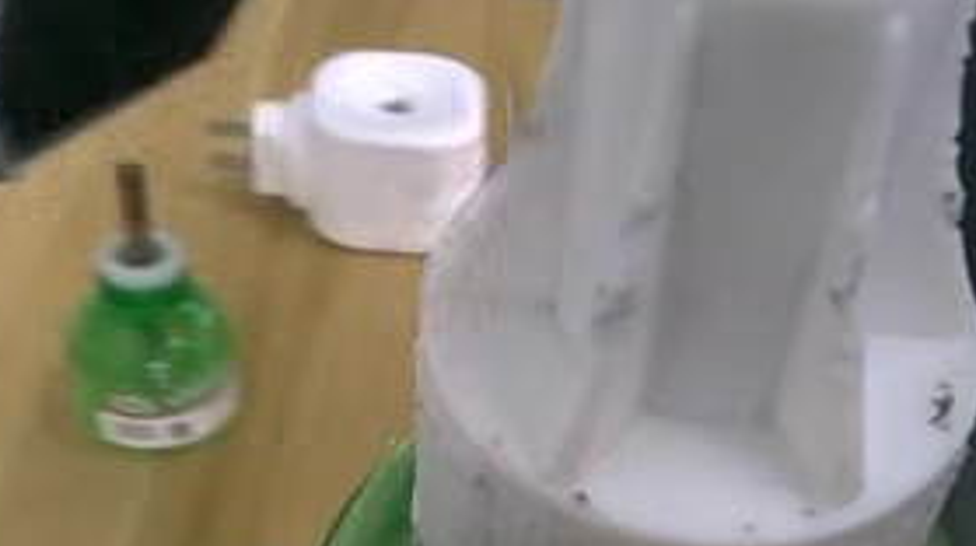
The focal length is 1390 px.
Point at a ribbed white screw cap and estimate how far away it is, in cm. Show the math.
Location: (704, 351)
Edges: (436, 253), (961, 257)
Size in the image = √((961 - 436)² + (257 - 253)²) = 525 px
Physical size ≈ 2.4 cm
Depth = focal length · physical size / size in the image = 1390 · 2.4 / 525 = 6.4 cm
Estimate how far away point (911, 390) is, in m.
0.06
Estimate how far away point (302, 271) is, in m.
0.44
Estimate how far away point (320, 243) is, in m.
0.45
